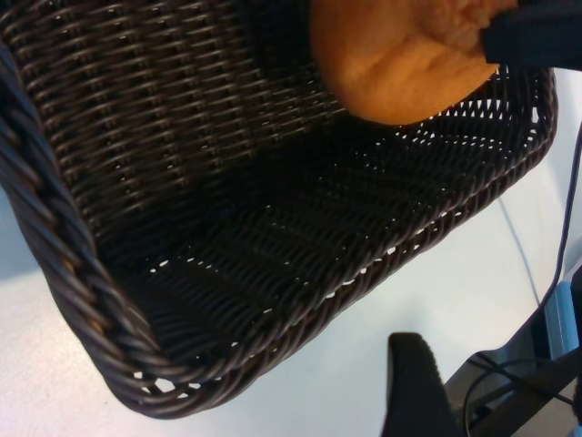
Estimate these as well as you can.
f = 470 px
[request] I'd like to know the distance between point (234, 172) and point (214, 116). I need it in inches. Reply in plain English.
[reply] Point (214, 116) lies at a distance from point (234, 172) of about 1.1 inches.
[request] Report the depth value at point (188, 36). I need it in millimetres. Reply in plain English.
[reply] Point (188, 36) has a depth from the camera of 190 millimetres.
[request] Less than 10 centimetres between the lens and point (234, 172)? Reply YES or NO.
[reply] NO.
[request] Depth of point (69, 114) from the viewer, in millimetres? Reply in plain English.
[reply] Relative to the camera, point (69, 114) sits at a depth of 166 millimetres.
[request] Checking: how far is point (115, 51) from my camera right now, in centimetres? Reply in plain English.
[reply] Point (115, 51) is at a depth of 17.2 centimetres.
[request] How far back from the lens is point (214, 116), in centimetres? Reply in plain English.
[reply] Point (214, 116) sits 20.4 centimetres from the camera.
